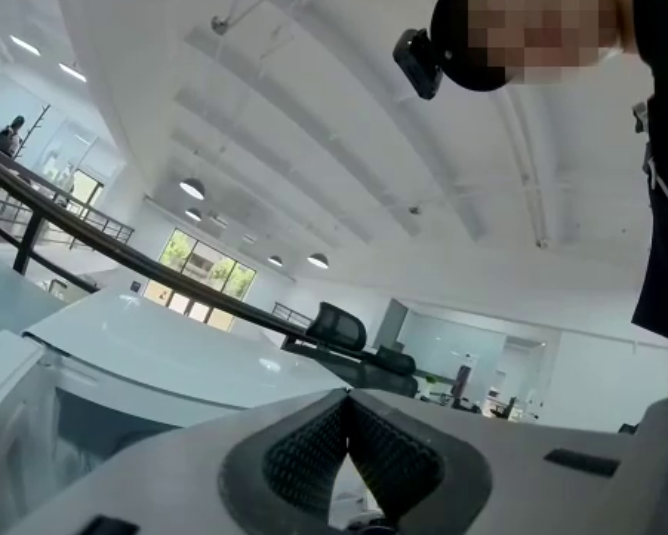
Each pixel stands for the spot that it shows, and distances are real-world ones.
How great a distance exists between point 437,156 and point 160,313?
340.8 centimetres

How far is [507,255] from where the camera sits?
3.564 m

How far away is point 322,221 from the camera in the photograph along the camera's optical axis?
219.97 inches

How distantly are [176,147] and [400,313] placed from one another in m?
6.430

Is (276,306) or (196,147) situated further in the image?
(276,306)

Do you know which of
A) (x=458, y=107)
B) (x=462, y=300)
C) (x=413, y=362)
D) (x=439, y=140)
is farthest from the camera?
(x=462, y=300)

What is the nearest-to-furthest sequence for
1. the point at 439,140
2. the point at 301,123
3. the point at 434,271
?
the point at 439,140 < the point at 301,123 < the point at 434,271

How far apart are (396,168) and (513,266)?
2758 mm

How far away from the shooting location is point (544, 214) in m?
2.252

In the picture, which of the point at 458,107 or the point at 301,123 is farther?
the point at 301,123

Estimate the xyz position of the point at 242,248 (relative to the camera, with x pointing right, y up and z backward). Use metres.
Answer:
(-2.613, 0.568, -6.181)

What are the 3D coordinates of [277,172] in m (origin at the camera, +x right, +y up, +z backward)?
(-1.138, 1.920, -4.333)

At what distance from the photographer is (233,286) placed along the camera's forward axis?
5.699 m

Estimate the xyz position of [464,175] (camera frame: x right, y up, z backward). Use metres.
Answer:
(1.837, 1.342, -2.813)

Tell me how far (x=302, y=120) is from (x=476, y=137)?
247.5cm

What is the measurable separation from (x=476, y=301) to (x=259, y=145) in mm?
4992

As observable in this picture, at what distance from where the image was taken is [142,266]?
0.790 m

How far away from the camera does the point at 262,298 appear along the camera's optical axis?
5.820m

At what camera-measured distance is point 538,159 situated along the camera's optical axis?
68.29 inches

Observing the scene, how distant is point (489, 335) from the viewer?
4.237 metres

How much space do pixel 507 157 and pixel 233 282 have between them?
6.186 meters

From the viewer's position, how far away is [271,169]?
14.351ft

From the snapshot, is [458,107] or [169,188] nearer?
[458,107]
